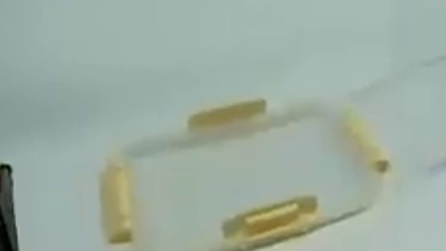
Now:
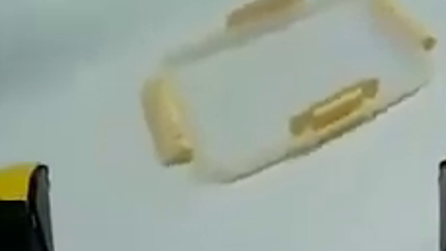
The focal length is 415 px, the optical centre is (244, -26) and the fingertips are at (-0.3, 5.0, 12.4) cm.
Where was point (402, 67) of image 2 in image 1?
[349, 186]
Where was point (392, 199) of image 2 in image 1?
out of view
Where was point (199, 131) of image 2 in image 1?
[142, 218]
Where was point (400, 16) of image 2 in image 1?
[357, 137]
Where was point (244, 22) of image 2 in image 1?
[205, 126]
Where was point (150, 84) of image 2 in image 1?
[110, 169]
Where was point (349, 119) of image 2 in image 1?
[284, 230]
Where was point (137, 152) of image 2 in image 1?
[87, 226]
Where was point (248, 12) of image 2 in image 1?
[209, 117]
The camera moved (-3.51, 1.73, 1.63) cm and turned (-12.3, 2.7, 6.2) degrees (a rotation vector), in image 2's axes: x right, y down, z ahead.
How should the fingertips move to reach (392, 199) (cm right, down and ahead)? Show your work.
Match in image 1: out of view, so can't triangulate
Depth ~ 20.3 cm
Right of the camera ~ 8.6 cm
Down from the camera ~ 13.0 cm
From the fingertips = (right, down, depth) - fingertips = (8.6, 13.0, 20.3) - (-0.3, 5.0, 12.4) = (8.9, 8.0, 7.9) cm
Between the fingers? no
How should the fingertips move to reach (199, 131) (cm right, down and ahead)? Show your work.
Match in image 1: (142, 218)
Lens distortion: too large to triangulate
Depth ~ 25.4 cm
Right of the camera ~ -2.9 cm
Down from the camera ~ 10.2 cm
From the fingertips = (right, down, depth) - fingertips = (-2.9, 10.2, 25.4) - (-0.3, 5.0, 12.4) = (-2.6, 5.2, 13.0) cm
Between the fingers? no
